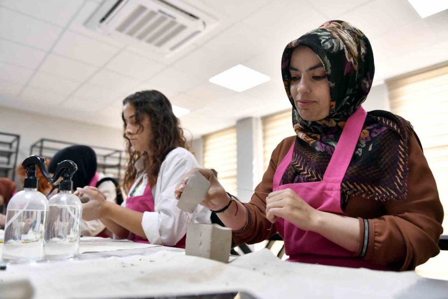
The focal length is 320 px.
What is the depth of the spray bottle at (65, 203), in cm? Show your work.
Opposite edges: (68, 159), (60, 259)
True size: about 24.5 cm
Size in the image = sqrt((68 - 60)^2 + (259 - 159)^2) = 100 px
Distance from the camera = focal length * true size / size in the image = 320 * 24.5 / 100 = 78.4 cm
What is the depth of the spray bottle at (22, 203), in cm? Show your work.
Opposite edges: (31, 155), (23, 262)
True size: about 23.1 cm
Size in the image = sqrt((31 - 23)^2 + (262 - 155)^2) = 107 px
Distance from the camera = focal length * true size / size in the image = 320 * 23.1 / 107 = 69.1 cm
